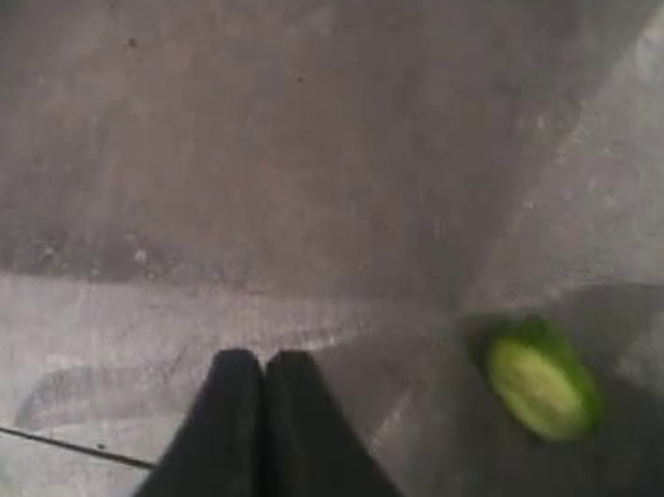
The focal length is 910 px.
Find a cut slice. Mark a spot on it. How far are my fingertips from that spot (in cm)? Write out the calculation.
Where the fingertips would meet: pixel (264, 419), depth ≈ 12.0 cm
Cut slice: pixel (542, 379), depth ≈ 18.8 cm
Ahead = object depth − fingertip depth = 18.8 − 12.0 = 6.8 cm
Right of the fingertips ≈ 5.8 cm
Down from the fingertips ≈ 1.0 cm
Distance = √(ahead² + right² + down²) = √(6.8² + 5.8² + 1.0²) = 9.0 cm
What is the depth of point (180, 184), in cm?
19.5
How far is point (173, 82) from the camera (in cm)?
19.7
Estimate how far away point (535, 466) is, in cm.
19.6
